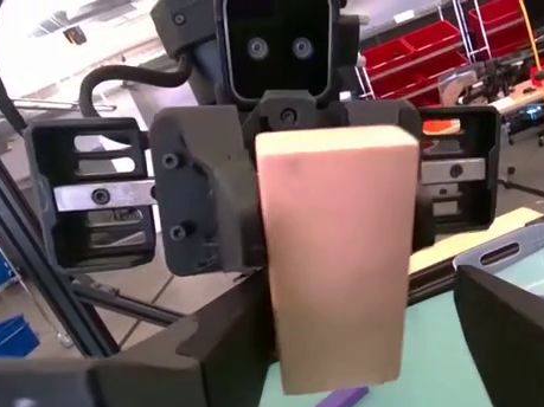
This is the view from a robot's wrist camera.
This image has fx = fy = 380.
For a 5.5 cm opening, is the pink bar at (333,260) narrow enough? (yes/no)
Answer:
yes
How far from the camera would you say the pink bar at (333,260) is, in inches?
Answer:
3.4
